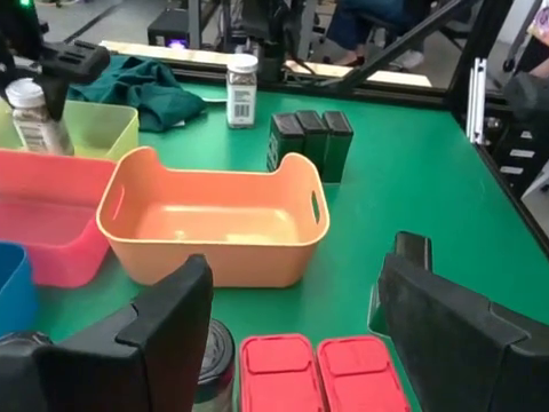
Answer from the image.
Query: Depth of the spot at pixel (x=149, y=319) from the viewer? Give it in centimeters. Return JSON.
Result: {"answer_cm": 6.6}
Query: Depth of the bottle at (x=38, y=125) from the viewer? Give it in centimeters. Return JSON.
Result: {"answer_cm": 42.9}
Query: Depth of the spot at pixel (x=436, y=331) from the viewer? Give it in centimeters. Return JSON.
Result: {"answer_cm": 7.8}
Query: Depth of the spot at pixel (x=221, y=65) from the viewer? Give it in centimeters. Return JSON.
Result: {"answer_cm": 82.9}
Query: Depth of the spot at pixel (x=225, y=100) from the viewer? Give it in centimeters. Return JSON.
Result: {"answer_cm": 71.0}
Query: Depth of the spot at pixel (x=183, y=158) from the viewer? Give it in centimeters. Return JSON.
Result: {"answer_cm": 55.5}
